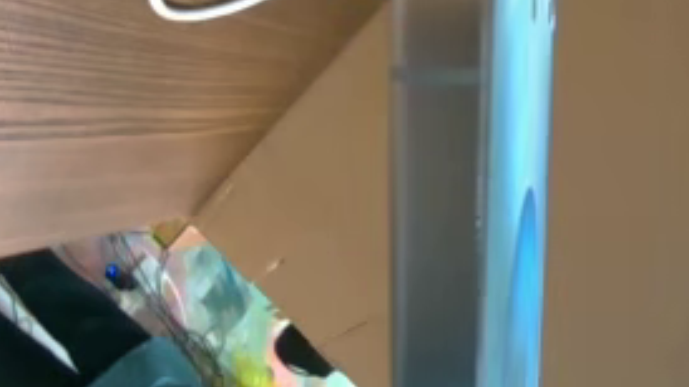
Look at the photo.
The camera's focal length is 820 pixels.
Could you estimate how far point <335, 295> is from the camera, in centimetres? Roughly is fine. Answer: 95
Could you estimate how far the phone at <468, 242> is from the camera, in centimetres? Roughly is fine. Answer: 7
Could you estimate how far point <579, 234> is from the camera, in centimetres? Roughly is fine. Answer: 83
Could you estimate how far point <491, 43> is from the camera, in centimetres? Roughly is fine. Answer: 6
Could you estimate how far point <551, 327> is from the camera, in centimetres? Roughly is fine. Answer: 85
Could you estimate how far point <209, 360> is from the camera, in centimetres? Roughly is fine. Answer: 252
